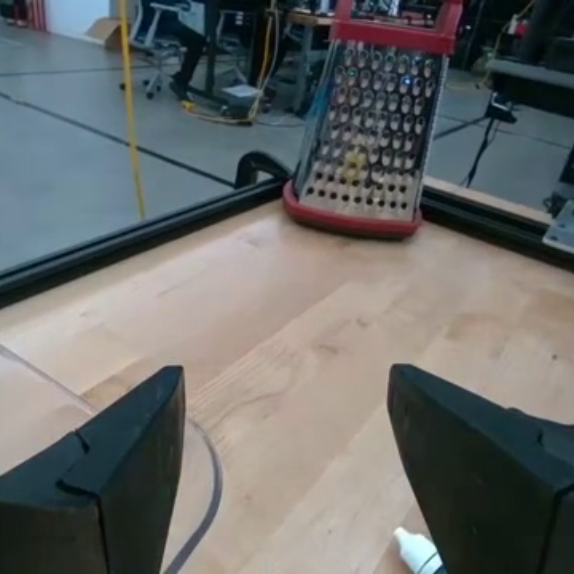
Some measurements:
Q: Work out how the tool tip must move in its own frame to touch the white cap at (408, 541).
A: Right by 2.8 inches; down by 5.4 inches; forward by 3.6 inches
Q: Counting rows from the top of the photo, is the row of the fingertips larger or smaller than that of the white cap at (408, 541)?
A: Smaller
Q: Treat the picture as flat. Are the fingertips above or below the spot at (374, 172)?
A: Below
